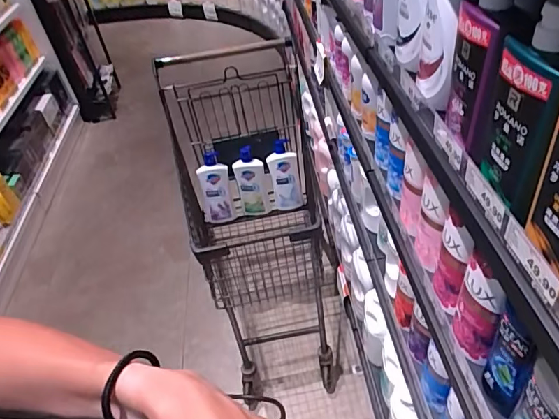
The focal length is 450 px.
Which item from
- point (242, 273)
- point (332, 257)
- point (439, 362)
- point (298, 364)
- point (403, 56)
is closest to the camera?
point (403, 56)

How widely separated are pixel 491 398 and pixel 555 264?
1.038 ft

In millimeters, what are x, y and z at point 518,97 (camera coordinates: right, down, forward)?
(227, -107, 417)

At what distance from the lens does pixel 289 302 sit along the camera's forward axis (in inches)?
71.03

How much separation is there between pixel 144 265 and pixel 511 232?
1950 millimetres

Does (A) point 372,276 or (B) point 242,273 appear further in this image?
(A) point 372,276

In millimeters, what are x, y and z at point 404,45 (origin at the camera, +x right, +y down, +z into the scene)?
(210, -275, 748)

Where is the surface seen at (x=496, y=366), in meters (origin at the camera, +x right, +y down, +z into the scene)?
(0.290, 0.209, 0.587)

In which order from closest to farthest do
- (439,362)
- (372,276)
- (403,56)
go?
1. (403,56)
2. (439,362)
3. (372,276)

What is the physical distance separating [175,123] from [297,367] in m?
0.95

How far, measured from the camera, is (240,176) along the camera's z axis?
1535mm

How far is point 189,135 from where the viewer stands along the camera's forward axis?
5.060ft

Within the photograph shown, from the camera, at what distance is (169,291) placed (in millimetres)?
2069

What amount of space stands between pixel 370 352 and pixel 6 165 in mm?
1969

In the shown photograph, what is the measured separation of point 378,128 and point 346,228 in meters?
0.58

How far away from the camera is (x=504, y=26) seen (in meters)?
0.43

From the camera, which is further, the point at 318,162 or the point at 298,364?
the point at 318,162

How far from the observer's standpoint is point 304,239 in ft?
3.60

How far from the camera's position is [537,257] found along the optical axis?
0.41m

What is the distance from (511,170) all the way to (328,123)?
126.7 cm

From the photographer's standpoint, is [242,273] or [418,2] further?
[242,273]

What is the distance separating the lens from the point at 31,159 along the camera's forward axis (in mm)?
2499

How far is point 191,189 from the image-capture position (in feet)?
5.35
